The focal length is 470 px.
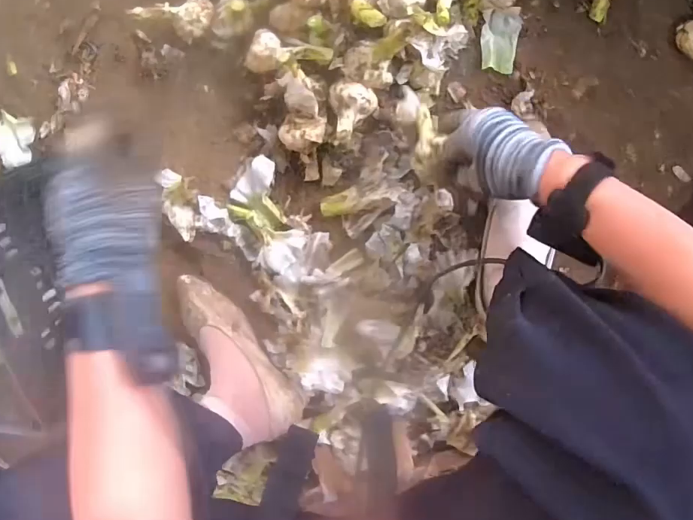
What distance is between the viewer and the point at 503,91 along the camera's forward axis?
1.481 feet

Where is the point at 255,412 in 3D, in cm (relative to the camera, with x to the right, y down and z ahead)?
(-10.5, 17.1, 50.0)

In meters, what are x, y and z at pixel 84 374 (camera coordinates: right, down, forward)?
(-0.170, 0.070, 0.257)

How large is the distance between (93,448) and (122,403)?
1.55 inches

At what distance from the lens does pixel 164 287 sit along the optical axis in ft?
1.828

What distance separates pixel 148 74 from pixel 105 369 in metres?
0.370

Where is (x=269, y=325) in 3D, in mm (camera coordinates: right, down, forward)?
(-99, 83, 586)

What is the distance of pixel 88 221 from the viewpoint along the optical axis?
0.268m

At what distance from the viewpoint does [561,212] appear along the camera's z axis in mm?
327

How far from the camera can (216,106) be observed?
19.58 inches

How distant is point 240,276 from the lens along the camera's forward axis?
54.8 cm

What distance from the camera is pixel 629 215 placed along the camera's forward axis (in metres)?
0.286

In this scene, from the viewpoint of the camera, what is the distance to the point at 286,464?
369mm

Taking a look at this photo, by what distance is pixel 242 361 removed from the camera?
20.16 inches
